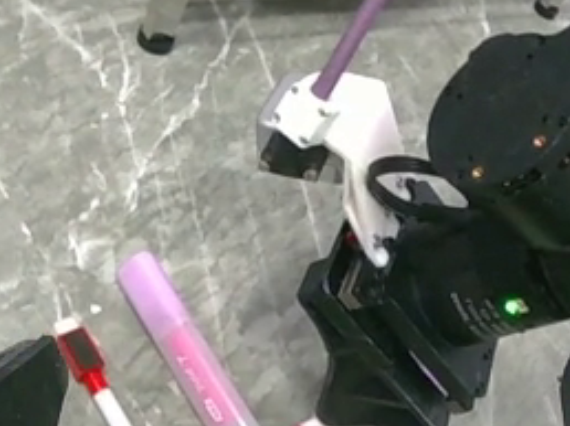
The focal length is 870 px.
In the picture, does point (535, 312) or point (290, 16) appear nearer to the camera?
point (535, 312)

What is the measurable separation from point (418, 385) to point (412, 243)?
65 mm

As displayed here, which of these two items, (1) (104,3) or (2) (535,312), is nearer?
(2) (535,312)

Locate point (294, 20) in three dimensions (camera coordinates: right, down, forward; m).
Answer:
(0.008, -0.138, 0.635)

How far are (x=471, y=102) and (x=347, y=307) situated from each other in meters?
0.107

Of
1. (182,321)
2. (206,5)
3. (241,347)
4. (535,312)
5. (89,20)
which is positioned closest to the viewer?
(535,312)

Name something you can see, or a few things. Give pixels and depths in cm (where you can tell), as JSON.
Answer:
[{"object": "red cap", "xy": [78, 356]}, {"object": "highlighter", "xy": [188, 356], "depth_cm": 42.7}]

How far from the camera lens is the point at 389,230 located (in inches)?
13.89

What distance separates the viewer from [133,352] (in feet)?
1.435

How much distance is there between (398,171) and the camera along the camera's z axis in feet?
1.079

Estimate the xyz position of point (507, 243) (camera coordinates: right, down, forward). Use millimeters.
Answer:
(86, 12, 331)

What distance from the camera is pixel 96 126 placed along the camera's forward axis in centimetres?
51.1

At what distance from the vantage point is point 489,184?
26.4 cm

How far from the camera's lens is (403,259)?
0.355 metres

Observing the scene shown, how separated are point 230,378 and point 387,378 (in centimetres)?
10.9

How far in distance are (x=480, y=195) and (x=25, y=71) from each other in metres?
0.331

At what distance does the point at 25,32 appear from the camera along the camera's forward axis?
0.532 m

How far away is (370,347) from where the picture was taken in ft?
1.176
